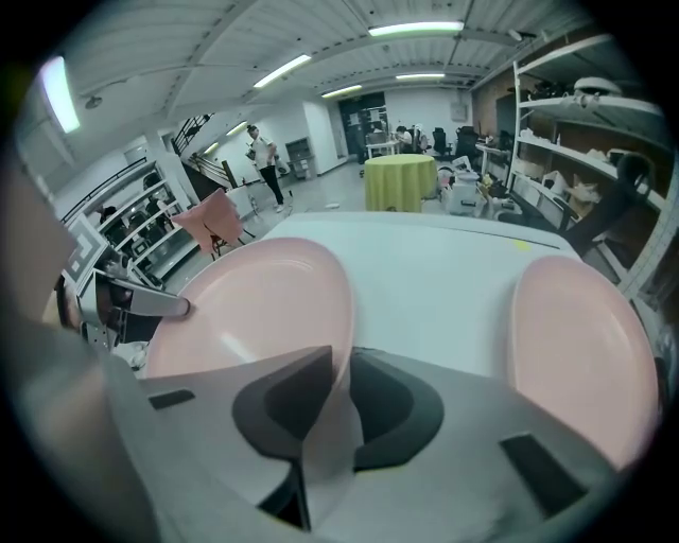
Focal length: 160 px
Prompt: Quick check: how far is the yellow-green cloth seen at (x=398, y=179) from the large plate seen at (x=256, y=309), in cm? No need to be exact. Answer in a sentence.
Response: The actual distance between the yellow-green cloth seen at (x=398, y=179) and the large plate seen at (x=256, y=309) is close to 127 centimetres.

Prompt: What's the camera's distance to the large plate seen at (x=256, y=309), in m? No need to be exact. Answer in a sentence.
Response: Looking through the camera, the large plate seen at (x=256, y=309) is about 0.16 metres away.

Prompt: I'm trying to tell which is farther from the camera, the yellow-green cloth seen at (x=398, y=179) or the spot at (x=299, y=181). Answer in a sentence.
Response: Looking at the yellow-green cloth seen at (x=398, y=179) and the spot at (x=299, y=181), the one further back is the spot at (x=299, y=181).

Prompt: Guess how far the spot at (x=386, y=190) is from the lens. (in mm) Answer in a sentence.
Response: The distance between the lens and the spot at (x=386, y=190) is 1178 millimetres.

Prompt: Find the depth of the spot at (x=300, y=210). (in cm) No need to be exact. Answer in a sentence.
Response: The range from the camera to the spot at (x=300, y=210) is 269 centimetres.

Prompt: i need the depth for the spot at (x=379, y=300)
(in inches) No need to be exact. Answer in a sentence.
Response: The spot at (x=379, y=300) appears at a camera distance of 6 inches.

